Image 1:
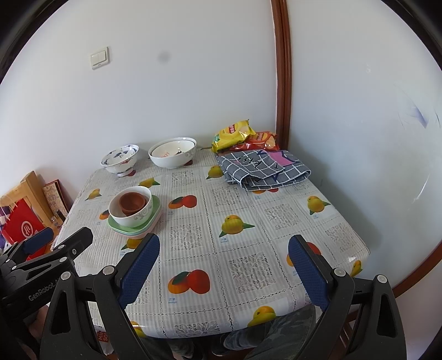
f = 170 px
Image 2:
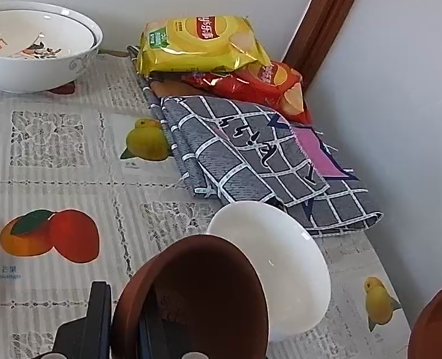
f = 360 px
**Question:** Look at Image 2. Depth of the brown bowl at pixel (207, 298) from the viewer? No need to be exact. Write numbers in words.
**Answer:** One hundred thirty-one millimetres.

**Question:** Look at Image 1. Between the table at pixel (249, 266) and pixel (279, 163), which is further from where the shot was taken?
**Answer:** Pixel (279, 163).

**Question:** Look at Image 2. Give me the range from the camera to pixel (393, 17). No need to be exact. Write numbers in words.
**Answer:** Five hundred forty-three millimetres.

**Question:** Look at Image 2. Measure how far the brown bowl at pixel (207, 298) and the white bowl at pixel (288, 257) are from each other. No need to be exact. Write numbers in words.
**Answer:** One hundred ninety-eight millimetres.

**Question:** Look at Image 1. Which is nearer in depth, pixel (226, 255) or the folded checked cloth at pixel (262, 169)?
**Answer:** Pixel (226, 255).

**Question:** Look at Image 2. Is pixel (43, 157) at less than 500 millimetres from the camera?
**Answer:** Yes.

